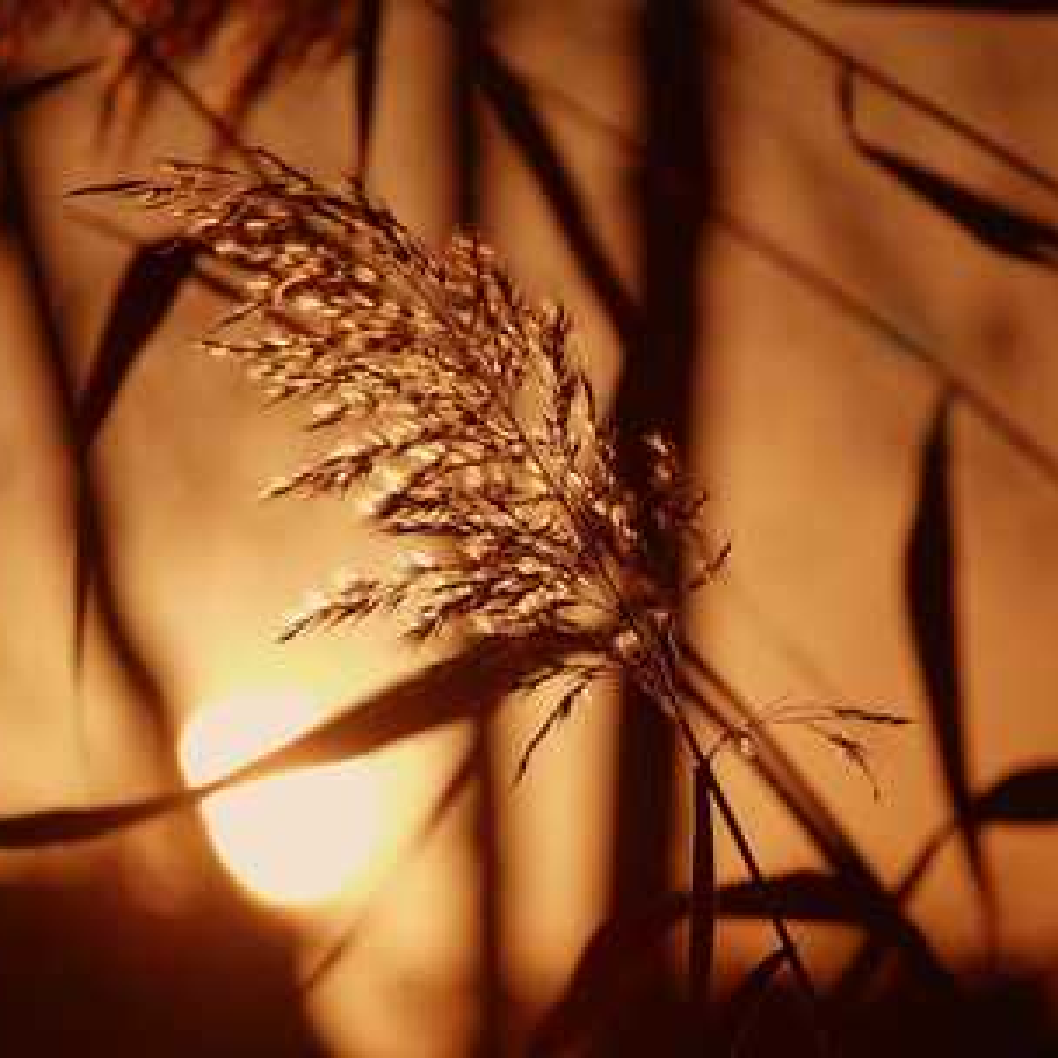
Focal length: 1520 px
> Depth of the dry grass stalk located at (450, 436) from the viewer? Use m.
0.444 m.
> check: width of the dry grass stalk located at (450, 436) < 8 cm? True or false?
False.
